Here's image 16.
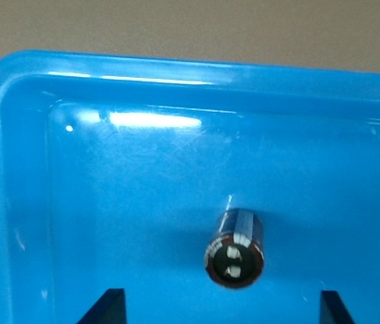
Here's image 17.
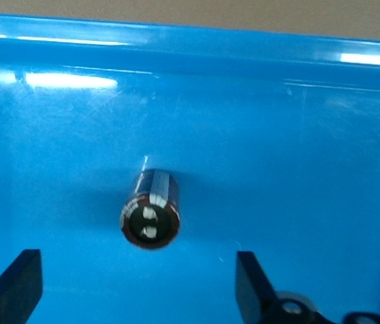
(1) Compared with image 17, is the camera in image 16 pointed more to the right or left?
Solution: Left
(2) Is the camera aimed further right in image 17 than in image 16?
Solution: Yes
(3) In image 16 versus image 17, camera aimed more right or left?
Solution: Left
